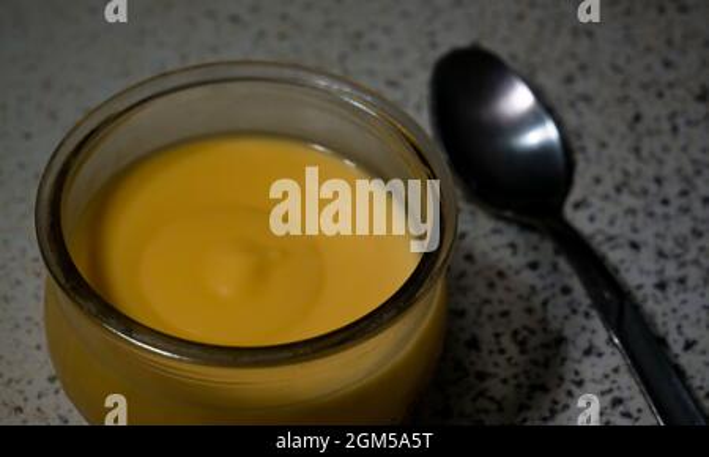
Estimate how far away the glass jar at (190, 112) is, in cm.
29.9
